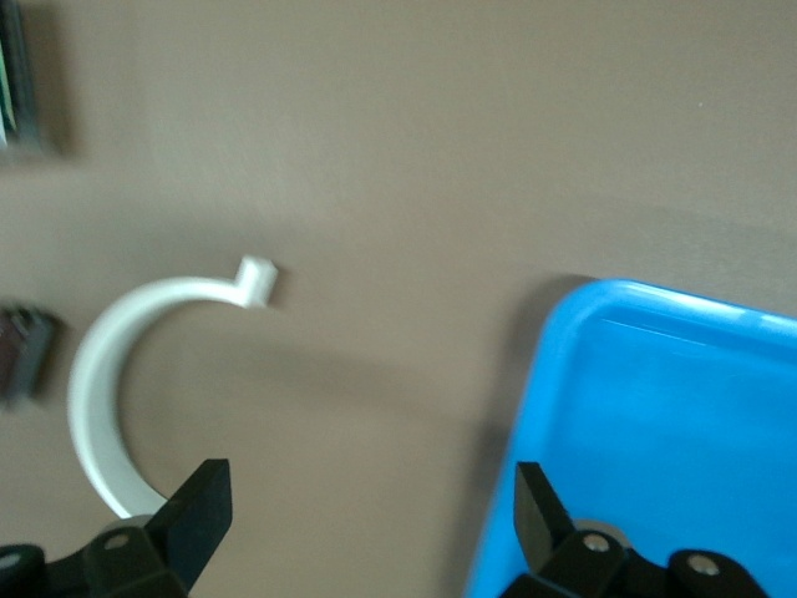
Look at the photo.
Measured against the claw, the white curved strip lies left.
To be level with the white curved strip, the gripper must still advance 12.9 cm.
